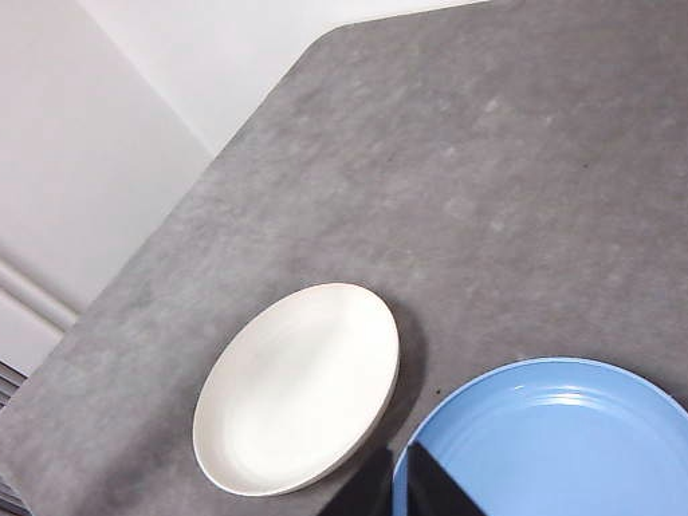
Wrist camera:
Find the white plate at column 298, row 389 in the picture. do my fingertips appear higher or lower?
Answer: Lower.
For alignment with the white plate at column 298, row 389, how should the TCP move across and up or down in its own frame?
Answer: 3 inches to the left, 7 inches down.
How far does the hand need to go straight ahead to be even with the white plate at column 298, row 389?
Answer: About 14 inches.
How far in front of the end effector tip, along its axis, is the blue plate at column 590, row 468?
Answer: About 8 inches.
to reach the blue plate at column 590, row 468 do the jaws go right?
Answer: Yes.
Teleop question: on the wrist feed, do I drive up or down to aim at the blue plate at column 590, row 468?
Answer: Down.
